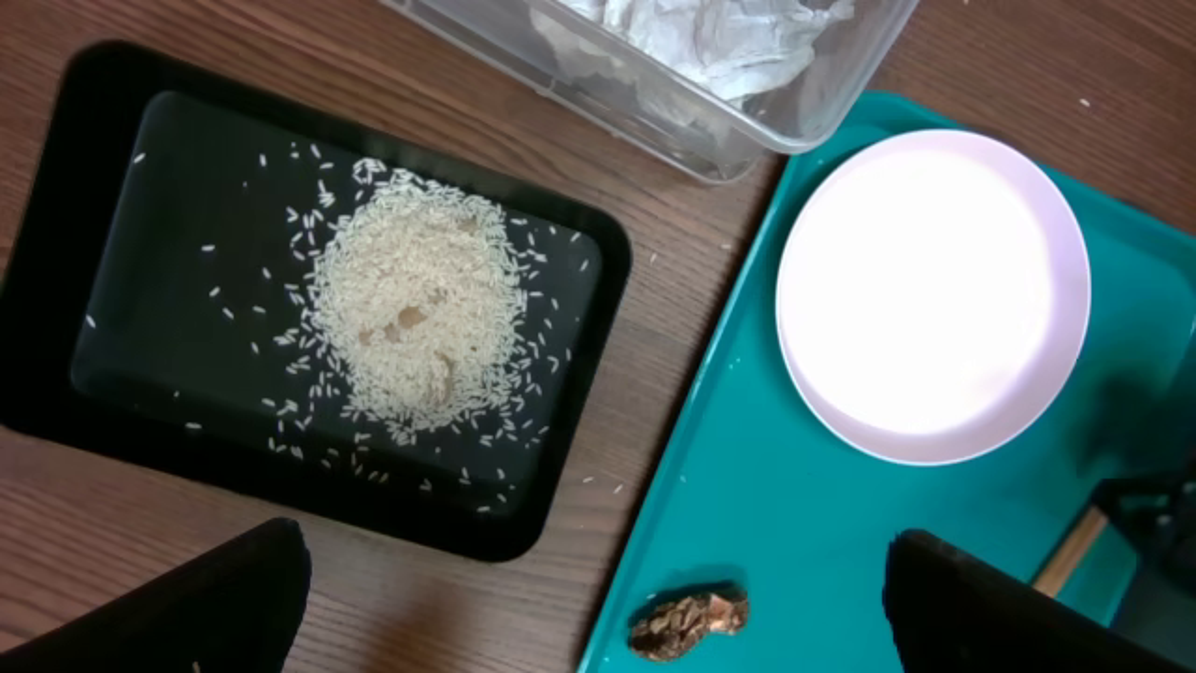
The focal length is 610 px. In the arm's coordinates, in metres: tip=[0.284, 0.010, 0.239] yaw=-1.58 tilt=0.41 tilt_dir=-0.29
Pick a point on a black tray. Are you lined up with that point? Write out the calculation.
Black tray: pixel (122, 380)
Going straight down, the gripper lands at: (546, 370)
Gap right in the image ≈ -0.223 m
Gap up in the image ≈ -0.005 m
Image right, in the arm's axes = (cos(yaw), sin(yaw)) = (cos(-1.58), sin(-1.58)) = (-0.009, -1.000)
Image up, in the arm's axes = (-sin(yaw), cos(yaw)) = (1.000, -0.009)
Move = gap right × image right + gap up × image up = -0.223 × (-0.009, -1.000) + (-0.005) × (1.000, -0.009) = (-0.003, 0.223) m
Goal = tip + move = (0.284, 0.010) + (-0.003, 0.223) = (0.281, 0.233) m
Length of the move = √((-0.003)² + 0.223²) = 0.223 m
Lined up (within 0.02 m)? 0.223 ≥ 0.02, so no
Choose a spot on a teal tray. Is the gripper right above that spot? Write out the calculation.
Teal tray: pixel (778, 511)
Going straight down, the gripper lands at: (546, 370)
Gap right in the image ≈ 0.136 m
Gap up in the image ≈ -0.085 m
Image right, in the arm's axes = (cos(yaw), sin(yaw)) = (cos(-1.58), sin(-1.58)) = (-0.009, -1.000)
Image up, in the arm's axes = (-sin(yaw), cos(yaw)) = (1.000, -0.009)
Move = gap right × image right + gap up × image up = 0.136 × (-0.009, -1.000) + (-0.085) × (1.000, -0.009) = (-0.086, -0.135) m
Goal = tip + move = (0.284, 0.010) + (-0.086, -0.135) = (0.198, -0.125) m
Length of the move = √((-0.086)² + (-0.135)²) = 0.160 m
Lined up (within 0.02 m)? 0.160 ≥ 0.02, so no
